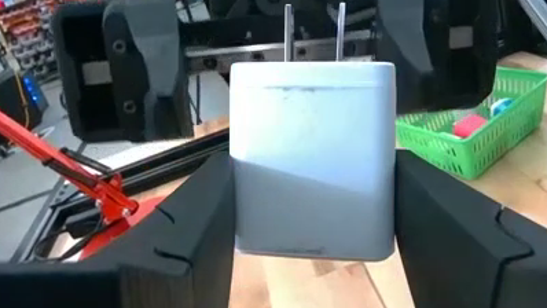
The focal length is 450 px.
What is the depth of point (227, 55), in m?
0.192
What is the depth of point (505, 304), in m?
0.062
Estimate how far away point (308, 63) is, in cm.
9.7
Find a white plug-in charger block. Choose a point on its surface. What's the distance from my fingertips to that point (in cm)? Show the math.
Where the fingertips would meet: at (318, 168), depth ~ 11.0 cm
White plug-in charger block: at (311, 107), depth ~ 9.6 cm
Forward = object depth - fingertip depth = 9.6 - 11.0 = -1.4 cm
Right of the fingertips ~ -0.3 cm
Down from the fingertips ~ -1.5 cm
Distance = sqrt(forward**2 + right**2 + down**2) = sqrt((-1.4)**2 + (-0.3)**2 + (-1.5)**2) = 2.1 cm
